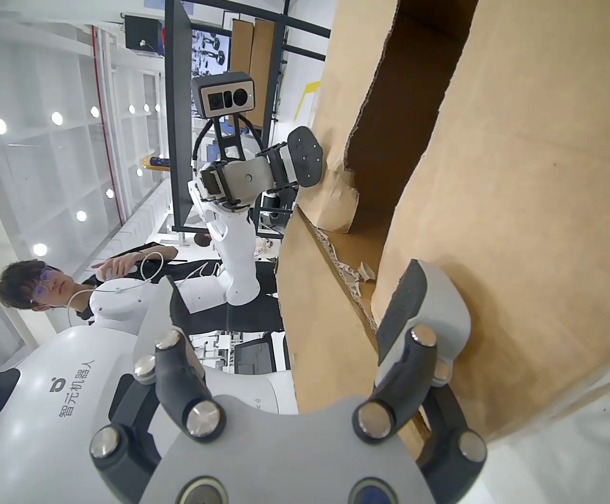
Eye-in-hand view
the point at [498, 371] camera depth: 9 centimetres.
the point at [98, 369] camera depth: 31 centimetres.
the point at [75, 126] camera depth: 385 centimetres.
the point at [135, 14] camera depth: 254 centimetres.
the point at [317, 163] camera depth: 24 centimetres.
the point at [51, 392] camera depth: 27 centimetres.
